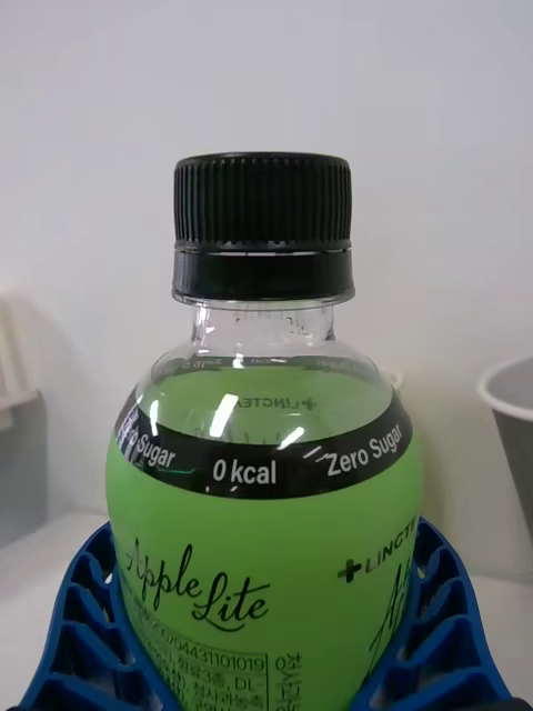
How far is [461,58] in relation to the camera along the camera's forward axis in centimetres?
33.5

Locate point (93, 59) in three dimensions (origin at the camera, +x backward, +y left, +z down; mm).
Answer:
(-581, 231, -401)

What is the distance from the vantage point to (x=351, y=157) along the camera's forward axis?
0.401 metres

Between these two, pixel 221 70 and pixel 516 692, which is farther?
pixel 221 70

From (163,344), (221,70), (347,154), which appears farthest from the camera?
(163,344)

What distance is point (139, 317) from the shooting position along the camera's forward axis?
642 mm

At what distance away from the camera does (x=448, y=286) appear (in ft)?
1.244

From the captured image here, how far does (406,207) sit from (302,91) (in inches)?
6.06

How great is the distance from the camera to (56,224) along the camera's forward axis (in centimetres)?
71.2

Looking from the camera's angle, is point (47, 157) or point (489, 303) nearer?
point (489, 303)

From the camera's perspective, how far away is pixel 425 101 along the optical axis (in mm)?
356

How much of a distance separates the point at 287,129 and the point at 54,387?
661 mm

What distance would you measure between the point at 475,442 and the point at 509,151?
251mm

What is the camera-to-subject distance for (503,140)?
0.332m

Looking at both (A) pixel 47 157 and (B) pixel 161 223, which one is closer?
(B) pixel 161 223

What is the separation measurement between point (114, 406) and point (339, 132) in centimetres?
55.6

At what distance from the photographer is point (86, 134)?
0.623 meters

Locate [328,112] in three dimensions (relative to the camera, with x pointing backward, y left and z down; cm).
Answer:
(-40.4, -5.9, -22.8)

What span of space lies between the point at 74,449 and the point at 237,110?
0.689 m

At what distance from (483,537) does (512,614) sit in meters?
0.069

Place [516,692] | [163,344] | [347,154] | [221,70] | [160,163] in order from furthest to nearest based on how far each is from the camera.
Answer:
[163,344], [160,163], [221,70], [347,154], [516,692]

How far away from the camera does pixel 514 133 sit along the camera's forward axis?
0.327 meters

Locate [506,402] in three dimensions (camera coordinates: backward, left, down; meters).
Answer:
(-0.259, -0.145, 0.028)
